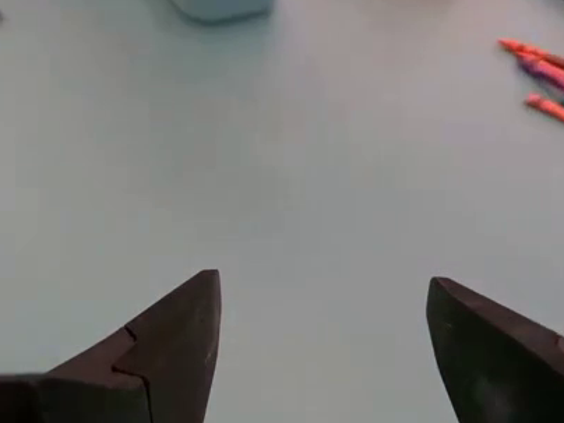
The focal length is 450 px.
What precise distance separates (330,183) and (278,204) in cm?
4.0

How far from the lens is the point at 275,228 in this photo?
0.271 metres

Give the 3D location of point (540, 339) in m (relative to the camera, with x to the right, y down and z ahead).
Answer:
(0.043, 0.022, 0.075)

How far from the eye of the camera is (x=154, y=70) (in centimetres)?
32.6

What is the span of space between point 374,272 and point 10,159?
0.221 m

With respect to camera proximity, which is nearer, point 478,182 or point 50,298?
point 50,298

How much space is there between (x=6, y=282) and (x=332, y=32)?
12.36 inches

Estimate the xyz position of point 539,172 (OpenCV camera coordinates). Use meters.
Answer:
(0.194, -0.029, 0.338)

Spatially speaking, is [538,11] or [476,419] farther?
[538,11]

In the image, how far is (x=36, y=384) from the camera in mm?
36

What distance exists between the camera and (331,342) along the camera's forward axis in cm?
23.7

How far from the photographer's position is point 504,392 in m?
0.075

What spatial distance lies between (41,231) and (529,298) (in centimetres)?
28.5

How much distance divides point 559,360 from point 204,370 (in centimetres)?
6.1

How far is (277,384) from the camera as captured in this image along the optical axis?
220 mm

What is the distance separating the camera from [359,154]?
1.043 feet

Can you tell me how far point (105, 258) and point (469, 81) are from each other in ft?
1.064

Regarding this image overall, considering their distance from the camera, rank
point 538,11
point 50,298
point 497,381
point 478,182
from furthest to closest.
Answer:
1. point 538,11
2. point 478,182
3. point 50,298
4. point 497,381

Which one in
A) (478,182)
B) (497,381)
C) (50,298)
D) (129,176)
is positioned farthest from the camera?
(478,182)

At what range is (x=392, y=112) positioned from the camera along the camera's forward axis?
34.9cm

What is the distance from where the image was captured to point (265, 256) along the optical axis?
0.852ft

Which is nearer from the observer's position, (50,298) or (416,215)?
(50,298)

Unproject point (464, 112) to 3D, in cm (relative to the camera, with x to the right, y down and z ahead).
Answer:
(14.7, -8.0, 36.3)
